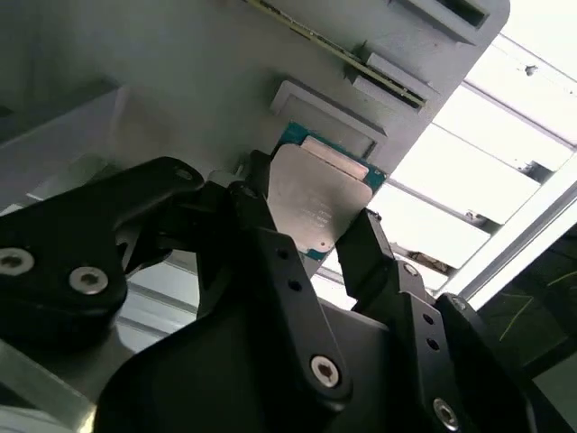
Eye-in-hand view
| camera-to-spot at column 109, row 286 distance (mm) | 64 |
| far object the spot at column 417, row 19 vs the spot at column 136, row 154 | spot at column 136, row 154 |
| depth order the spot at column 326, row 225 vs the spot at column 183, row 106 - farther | spot at column 183, row 106 |
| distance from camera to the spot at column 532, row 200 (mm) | 205 |
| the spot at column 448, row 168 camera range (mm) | 198 |
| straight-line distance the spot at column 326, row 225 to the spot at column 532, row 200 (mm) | 135 |
